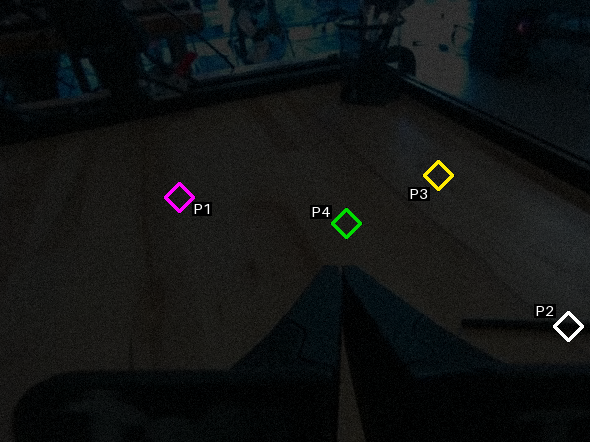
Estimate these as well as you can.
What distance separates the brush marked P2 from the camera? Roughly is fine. 21 cm.
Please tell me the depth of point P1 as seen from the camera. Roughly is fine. 37 cm.
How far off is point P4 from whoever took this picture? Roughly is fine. 32 cm.
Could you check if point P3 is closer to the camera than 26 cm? No.
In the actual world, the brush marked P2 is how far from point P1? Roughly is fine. 31 cm.
